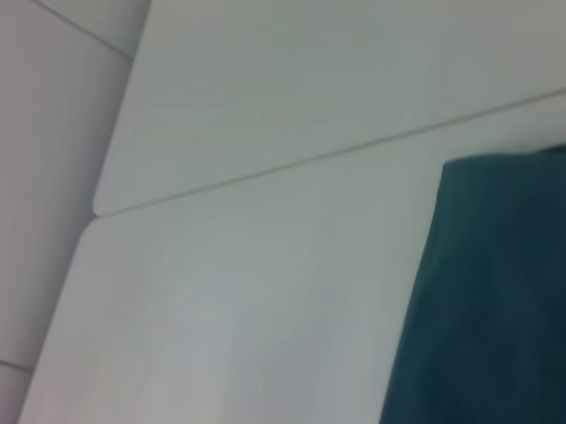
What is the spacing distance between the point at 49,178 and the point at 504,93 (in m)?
0.547

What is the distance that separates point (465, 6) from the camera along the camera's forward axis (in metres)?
0.438

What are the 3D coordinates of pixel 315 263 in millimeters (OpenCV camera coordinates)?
(21, 34, 450)

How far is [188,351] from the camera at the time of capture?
52.2 cm

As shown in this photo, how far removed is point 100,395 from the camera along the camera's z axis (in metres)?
0.595

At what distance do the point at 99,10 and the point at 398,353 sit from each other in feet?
2.145

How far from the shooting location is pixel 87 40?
82.6 cm

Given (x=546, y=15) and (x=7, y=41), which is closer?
(x=546, y=15)

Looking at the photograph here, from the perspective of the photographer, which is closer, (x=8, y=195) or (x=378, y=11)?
(x=378, y=11)

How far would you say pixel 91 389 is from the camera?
611 mm

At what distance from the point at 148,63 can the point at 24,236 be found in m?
0.238

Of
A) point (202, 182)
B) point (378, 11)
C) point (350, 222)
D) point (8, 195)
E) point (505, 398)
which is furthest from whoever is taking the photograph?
point (8, 195)

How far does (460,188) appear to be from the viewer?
356 millimetres

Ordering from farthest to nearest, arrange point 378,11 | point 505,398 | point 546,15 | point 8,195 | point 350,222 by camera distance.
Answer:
point 8,195, point 378,11, point 350,222, point 546,15, point 505,398

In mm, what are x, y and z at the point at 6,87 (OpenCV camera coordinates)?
(-299, -135, 755)

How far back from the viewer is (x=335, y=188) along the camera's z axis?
18.29 inches

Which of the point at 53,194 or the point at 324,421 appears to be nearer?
the point at 324,421

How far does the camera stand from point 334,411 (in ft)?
1.279

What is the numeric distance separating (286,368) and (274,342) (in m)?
0.024

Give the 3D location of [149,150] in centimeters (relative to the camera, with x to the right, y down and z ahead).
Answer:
(-13.8, -6.3, 71.1)

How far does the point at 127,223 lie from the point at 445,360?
438 mm

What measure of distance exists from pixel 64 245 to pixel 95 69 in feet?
0.705

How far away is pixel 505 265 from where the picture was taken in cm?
31.1
